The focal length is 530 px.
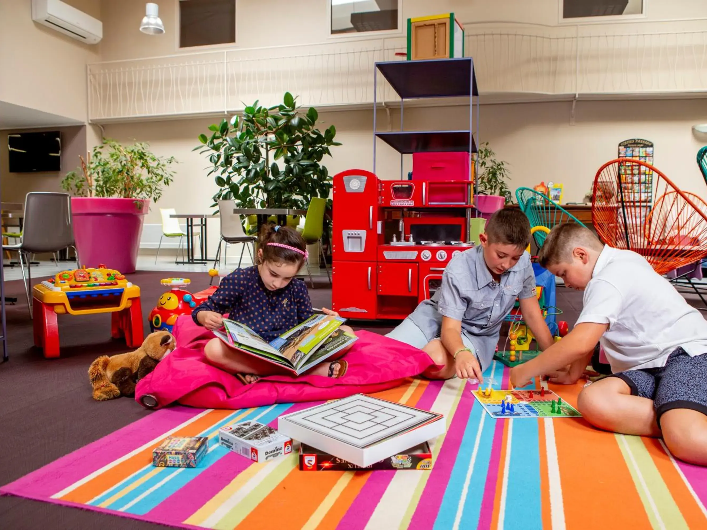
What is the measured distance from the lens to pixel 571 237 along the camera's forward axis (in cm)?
163

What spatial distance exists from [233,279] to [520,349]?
129 cm

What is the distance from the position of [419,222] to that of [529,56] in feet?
13.8

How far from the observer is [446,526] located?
1051 mm

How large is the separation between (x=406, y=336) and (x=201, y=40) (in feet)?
24.5

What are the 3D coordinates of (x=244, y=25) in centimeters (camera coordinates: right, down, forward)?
(-161, -354, 790)

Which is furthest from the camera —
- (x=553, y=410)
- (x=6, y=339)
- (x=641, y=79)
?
(x=641, y=79)

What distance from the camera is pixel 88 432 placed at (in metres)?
1.58

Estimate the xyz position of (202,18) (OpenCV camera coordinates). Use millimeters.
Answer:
(-2303, -3770, 8177)

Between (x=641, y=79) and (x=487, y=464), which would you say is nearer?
(x=487, y=464)

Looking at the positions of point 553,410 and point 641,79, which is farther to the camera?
point 641,79

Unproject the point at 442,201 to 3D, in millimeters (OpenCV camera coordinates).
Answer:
(566, -408, 3382)

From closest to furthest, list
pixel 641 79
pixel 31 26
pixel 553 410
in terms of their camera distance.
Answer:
pixel 553 410 < pixel 641 79 < pixel 31 26

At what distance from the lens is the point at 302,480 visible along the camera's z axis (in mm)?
1242

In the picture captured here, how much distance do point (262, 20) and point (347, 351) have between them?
7092 millimetres

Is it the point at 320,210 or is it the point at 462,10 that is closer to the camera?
the point at 320,210

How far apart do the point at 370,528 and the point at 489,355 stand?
49.6 inches

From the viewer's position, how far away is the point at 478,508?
1115 millimetres

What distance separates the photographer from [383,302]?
3478 millimetres

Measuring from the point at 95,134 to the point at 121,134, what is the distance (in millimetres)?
398

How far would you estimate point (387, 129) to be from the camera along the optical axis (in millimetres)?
7372

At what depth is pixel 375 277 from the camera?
3.31m

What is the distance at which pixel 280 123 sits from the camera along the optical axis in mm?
5493
